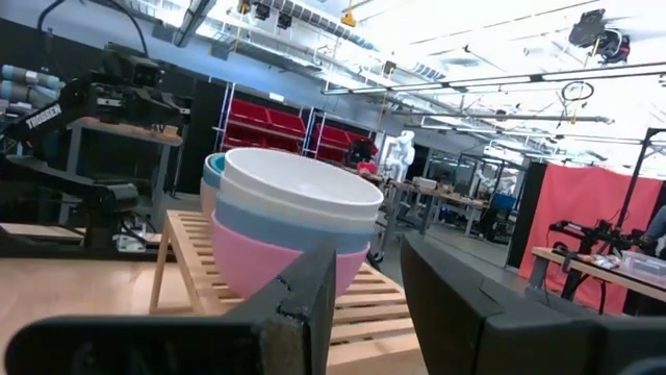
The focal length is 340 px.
Is the gripper currently to the right of the white bowl at pixel <289, 177>, so that it must move left?
Answer: Yes.
Lateral offset, tool tip to the pink bowl at pixel <206, 191>? Give it in inches.
Answer: I'd say 7.3 inches left.
side-to-side offset of the blue bowl at pixel <295, 235> from fingertips
Give it in inches.
Answer: It comes to 1.6 inches left.
If the gripper moves 20 inches in the direction it points, is it still short of the pink bowl at pixel <206, 191>, or not?
Answer: No.
Please estimate how far the blue bowl at pixel <295, 235> lies ahead of the gripper tips along its pointing axis. Give it in inches.
Answer: Roughly 5.1 inches.
Would moving the gripper 6 inches in its pointing direction leave it still before the white bowl at pixel <289, 177>?
Answer: Yes.
